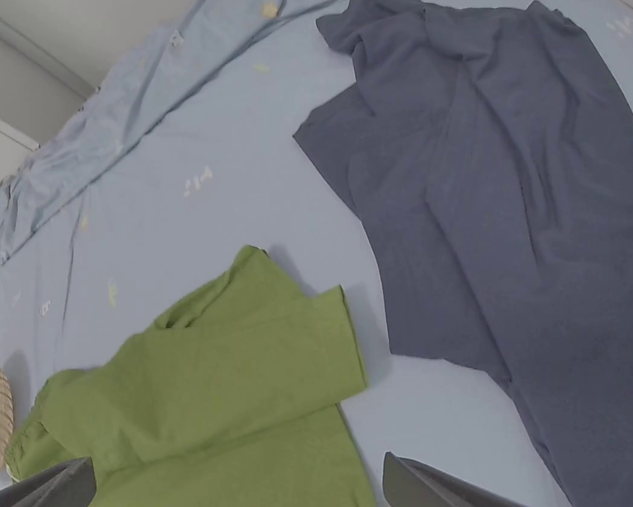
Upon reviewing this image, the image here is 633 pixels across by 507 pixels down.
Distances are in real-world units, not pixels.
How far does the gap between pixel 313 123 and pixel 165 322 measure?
280mm

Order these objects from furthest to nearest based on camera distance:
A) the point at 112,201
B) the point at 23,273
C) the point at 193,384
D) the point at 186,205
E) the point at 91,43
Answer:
the point at 91,43 > the point at 23,273 > the point at 112,201 > the point at 186,205 > the point at 193,384

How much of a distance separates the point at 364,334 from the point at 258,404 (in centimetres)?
10.2

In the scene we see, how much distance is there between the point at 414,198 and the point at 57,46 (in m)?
1.738

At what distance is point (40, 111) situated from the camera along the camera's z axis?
0.970 meters

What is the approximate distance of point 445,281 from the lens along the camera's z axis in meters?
0.230

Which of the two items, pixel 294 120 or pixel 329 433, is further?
pixel 294 120

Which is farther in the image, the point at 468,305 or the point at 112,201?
the point at 112,201

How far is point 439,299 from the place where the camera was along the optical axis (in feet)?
0.741

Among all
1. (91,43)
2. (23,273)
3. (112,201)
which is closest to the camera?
(112,201)

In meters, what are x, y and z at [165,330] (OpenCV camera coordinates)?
(-0.155, 0.078, 0.289)

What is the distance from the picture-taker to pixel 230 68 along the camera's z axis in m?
0.511

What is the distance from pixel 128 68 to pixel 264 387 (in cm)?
77.1

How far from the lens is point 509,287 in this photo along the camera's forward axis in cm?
20.9

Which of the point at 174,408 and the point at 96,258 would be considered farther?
the point at 96,258

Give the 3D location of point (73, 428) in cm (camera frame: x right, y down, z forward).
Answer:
(-25.3, 18.3, 22.8)

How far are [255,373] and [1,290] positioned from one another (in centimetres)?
93.0

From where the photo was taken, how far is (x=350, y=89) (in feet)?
1.191

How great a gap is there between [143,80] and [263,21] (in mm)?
260

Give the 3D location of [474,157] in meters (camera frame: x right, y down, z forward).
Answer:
(0.138, -0.084, 0.266)

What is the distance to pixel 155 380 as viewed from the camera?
0.251 meters

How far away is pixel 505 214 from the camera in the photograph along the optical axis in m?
0.235

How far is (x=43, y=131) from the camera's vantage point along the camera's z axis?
955 millimetres
